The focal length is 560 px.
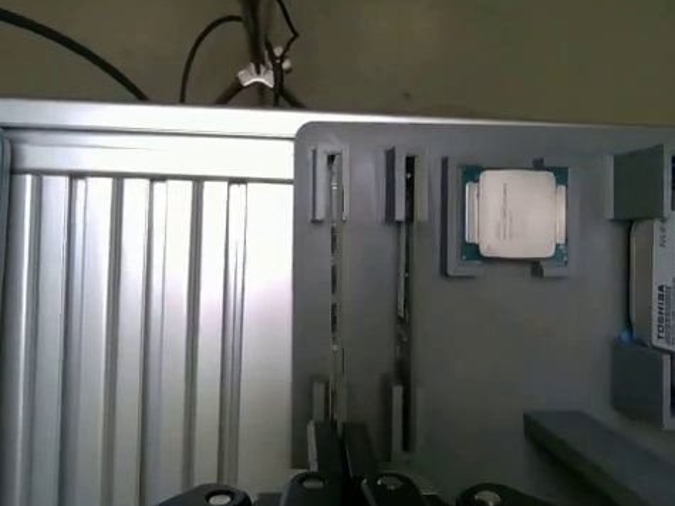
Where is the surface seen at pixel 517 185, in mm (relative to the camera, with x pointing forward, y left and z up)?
(270, -85, 32)

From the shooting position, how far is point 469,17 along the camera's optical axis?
3.800ft

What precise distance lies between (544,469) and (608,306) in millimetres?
88

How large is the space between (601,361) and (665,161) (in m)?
0.10

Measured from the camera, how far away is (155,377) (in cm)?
27.7

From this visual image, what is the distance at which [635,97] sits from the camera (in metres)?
1.20

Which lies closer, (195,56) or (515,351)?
(515,351)

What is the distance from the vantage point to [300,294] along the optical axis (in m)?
0.27

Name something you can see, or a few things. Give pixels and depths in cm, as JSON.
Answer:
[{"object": "ribbed metal table", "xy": [139, 309], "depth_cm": 27.5}, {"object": "processor chip", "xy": [515, 212], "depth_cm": 27.1}, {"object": "ram", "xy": [336, 287], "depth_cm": 27.4}, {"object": "grey holder", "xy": [495, 351], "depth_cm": 28.6}]

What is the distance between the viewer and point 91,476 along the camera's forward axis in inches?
10.74

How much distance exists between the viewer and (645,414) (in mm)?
267

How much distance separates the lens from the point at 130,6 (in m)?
1.08

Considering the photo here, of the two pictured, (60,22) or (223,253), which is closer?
(223,253)

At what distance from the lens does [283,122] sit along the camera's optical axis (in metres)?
0.28

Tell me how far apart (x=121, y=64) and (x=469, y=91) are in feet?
2.33

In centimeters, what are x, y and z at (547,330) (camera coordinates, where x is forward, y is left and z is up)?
(28.8, -10.4, -3.8)

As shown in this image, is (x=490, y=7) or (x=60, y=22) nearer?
(x=60, y=22)

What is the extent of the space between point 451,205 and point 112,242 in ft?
0.55
